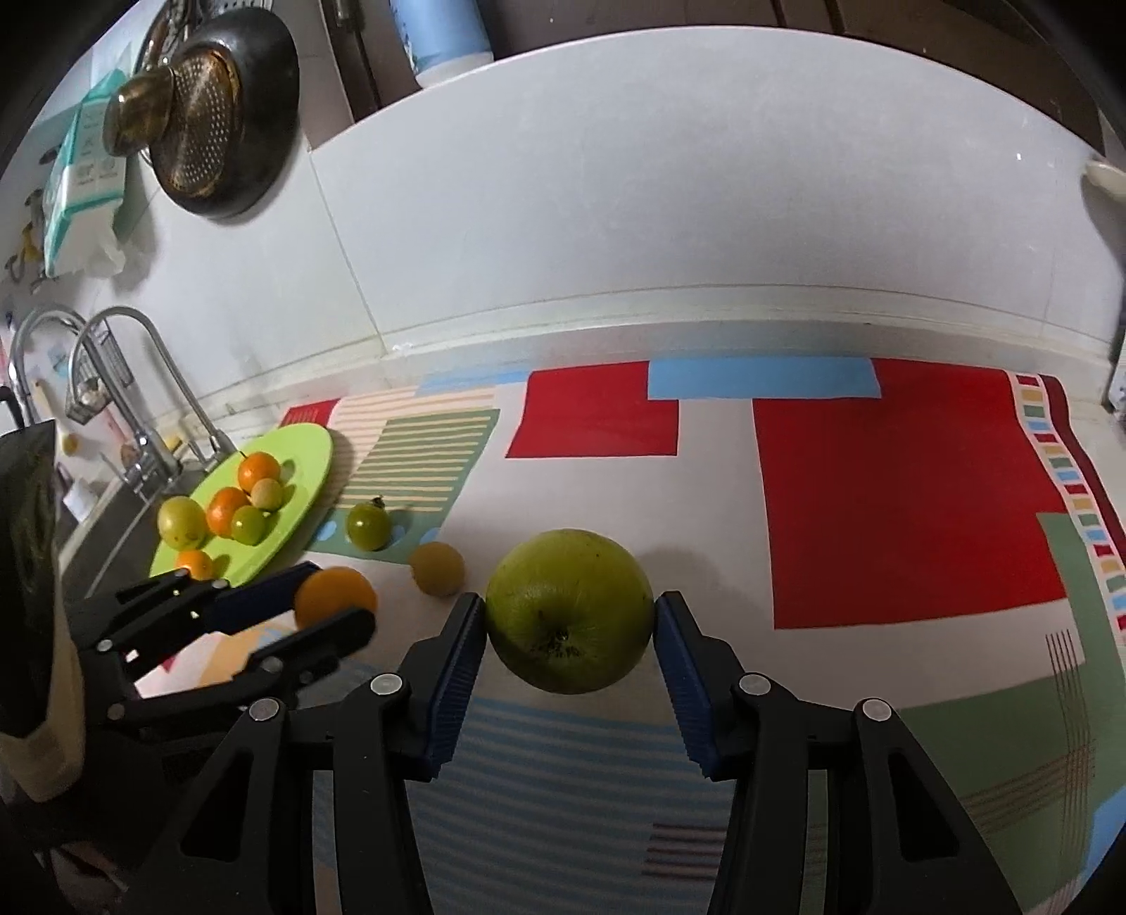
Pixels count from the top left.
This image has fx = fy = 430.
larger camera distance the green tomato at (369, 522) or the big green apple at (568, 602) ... the green tomato
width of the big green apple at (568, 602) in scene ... 4 cm
